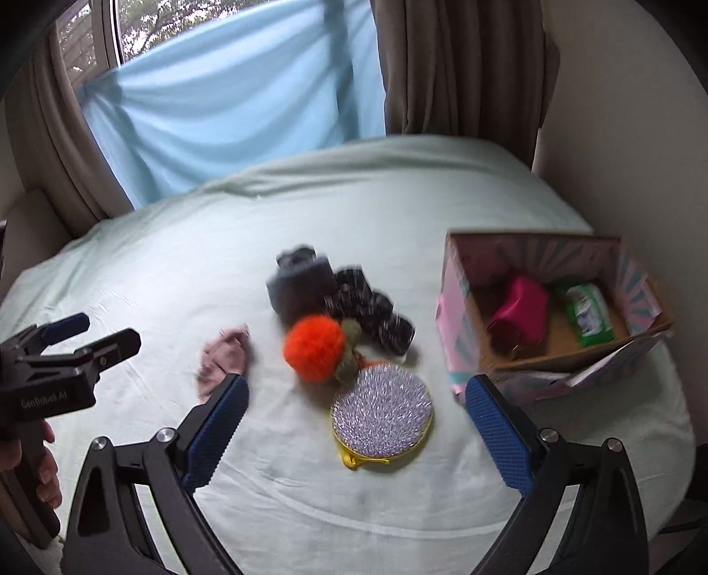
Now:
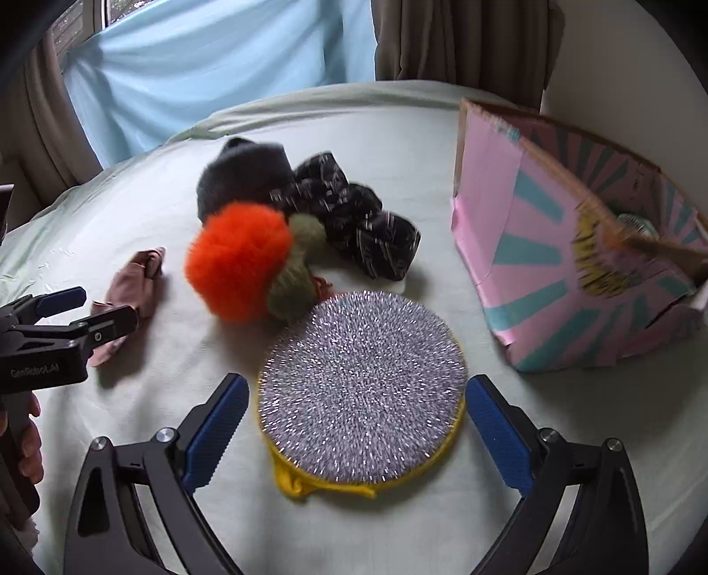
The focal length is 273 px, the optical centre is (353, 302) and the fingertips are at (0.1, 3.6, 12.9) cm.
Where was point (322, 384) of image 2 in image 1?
[364, 414]
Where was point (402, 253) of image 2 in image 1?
[404, 342]
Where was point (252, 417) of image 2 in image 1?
[328, 430]
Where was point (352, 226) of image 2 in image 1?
[376, 325]
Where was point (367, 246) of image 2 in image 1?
[384, 337]
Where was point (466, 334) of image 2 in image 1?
[437, 385]
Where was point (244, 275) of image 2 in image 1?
[324, 364]
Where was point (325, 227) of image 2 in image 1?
[360, 325]
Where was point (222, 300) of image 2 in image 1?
[310, 374]
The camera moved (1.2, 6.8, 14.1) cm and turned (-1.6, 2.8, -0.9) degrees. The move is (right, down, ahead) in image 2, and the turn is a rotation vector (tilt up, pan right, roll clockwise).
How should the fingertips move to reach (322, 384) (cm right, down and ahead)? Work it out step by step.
Same point in image 1: (364, 414)
Lens distortion: too large to triangulate
Depth by eye ≈ 12.5 cm
Right of the camera ≈ -1.5 cm
Down from the camera ≈ 3.9 cm
From the fingertips = (right, down, depth) - fingertips = (-1.5, 3.9, 12.5) - (0.1, 3.6, 12.9) = (-1.6, 0.3, -0.4) cm
Between the fingers? yes
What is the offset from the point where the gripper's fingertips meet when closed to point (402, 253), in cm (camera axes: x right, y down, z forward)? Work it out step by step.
Same point in image 1: (404, 342)
Lens distortion: small
With the camera's turn undone = (404, 342) rotated by (1.6, -2.8, 0.9) degrees = (390, 335)
Disparity in y = 335 - 253 = 82 px
Pixels from centre = 335 - 302 = 33 px
Depth = (focal length × move down - pixels from centre × move ahead) / disparity = (273 × 6.8 - 33 × 14.1) / 82 = (1856.4 - 465.3) / 82 = 1391.1 / 82 = 17.0 cm
Right of the camera = (x - centre x) × depth / focal length = (402 - 353) × 17.0 / 273 = 3.1 cm
Down from the camera = (y - centre y) × depth / focal length = (253 - 302) × 17.0 / 273 = -3.1 cm
From the fingertips = (right, down, depth) - fingertips = (3.1, -3.1, 17.0) - (0.1, 3.6, 12.9) = (3.0, -6.7, 4.1) cm
Between the fingers? no
